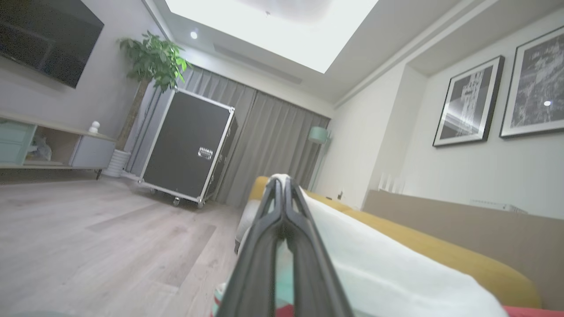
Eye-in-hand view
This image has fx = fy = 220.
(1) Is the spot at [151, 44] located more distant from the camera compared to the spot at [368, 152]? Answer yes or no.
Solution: Yes
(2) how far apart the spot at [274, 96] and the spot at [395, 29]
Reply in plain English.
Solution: approx 2.09 meters
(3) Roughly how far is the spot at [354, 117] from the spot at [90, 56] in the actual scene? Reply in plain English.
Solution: approx 3.07 meters
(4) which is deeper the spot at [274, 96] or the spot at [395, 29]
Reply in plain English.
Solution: My answer is the spot at [274, 96].
